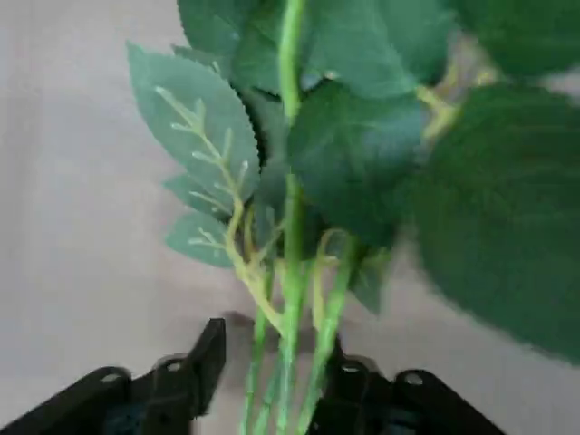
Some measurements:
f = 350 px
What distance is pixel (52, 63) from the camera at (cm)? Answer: 15.1 centimetres
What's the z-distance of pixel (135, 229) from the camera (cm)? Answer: 16.0 centimetres
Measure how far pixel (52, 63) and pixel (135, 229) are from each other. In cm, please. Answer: 8.0 centimetres
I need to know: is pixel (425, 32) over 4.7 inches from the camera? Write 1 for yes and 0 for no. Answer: 0
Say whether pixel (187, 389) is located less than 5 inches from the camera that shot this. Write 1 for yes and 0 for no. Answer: 1
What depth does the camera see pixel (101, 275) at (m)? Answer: 0.166 metres
